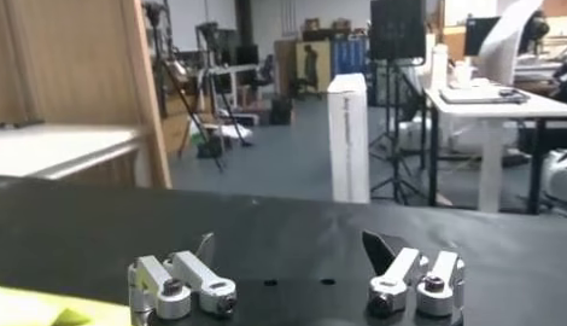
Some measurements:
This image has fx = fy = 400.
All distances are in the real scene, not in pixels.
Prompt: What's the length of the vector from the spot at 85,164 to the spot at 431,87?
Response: Roughly 4.8 feet.

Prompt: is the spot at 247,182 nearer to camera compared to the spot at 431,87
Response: No.

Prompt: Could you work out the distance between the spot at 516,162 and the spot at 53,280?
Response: Roughly 11.6 feet.

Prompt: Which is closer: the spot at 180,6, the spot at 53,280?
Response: The spot at 53,280.

